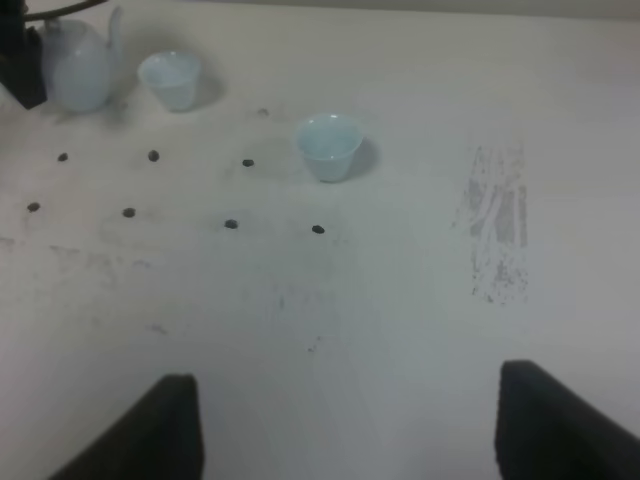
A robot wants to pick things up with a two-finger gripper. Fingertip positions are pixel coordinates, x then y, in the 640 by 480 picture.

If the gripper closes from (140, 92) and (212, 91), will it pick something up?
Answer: Yes

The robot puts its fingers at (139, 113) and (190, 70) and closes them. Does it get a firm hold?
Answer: Yes

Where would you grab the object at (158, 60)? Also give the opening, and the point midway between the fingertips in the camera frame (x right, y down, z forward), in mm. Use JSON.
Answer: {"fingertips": [[136, 103], [216, 84]], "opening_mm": 80, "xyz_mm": [-144, -146, 607]}

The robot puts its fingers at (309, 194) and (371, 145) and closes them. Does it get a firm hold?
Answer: Yes

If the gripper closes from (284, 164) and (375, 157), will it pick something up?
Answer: Yes

